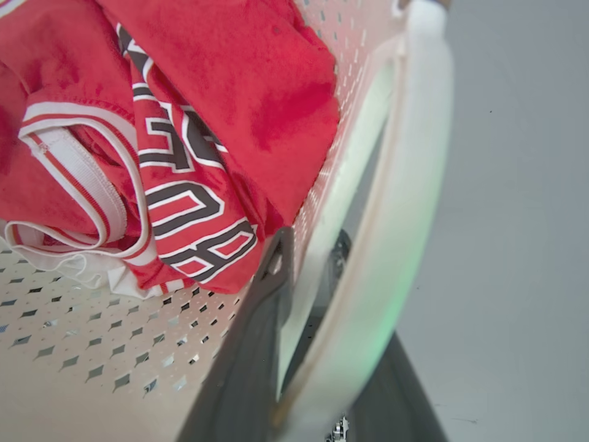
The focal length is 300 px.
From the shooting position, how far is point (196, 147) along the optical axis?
0.16 m

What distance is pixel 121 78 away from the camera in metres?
0.16

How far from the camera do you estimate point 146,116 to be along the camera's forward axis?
15.5cm

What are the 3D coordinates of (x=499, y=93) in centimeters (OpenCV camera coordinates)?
(26.0, -16.1, 36.4)

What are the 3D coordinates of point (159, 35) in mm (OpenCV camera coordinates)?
(-64, -88, 141)

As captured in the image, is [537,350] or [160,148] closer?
[160,148]

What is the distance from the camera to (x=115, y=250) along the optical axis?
188 millimetres

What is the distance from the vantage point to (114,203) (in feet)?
0.60

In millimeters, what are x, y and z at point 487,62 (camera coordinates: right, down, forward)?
(241, -198, 359)

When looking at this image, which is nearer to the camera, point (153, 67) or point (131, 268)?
point (153, 67)

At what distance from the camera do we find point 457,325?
339mm

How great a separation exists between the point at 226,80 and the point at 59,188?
4.77 inches

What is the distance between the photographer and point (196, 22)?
0.14 m

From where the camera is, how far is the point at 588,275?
1.102ft

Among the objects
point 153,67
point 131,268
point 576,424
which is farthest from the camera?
point 576,424

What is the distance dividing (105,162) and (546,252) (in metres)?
0.46

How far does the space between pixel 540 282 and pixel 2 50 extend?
1.696 ft

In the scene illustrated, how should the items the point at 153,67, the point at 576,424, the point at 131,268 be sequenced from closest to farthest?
the point at 153,67 → the point at 131,268 → the point at 576,424

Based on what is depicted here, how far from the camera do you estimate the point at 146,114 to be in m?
0.15

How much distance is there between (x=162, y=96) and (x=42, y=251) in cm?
12.4

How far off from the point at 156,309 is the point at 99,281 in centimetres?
4.0

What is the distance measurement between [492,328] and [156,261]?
0.36 meters
